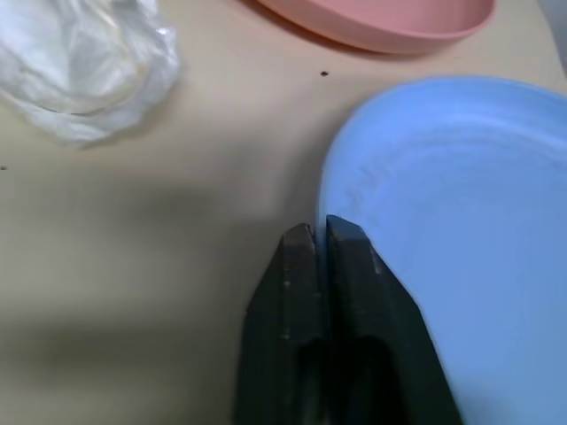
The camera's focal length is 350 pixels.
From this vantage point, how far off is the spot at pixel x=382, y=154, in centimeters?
roughly 13.5 centimeters
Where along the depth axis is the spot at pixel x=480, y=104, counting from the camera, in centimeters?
roughly 15.6 centimeters
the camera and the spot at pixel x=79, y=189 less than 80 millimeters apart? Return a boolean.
false
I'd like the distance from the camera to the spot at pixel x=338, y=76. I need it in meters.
roughly 0.175 meters
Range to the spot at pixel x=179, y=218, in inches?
roughly 4.5 inches
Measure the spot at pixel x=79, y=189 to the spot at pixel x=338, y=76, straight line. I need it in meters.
roughly 0.130 meters
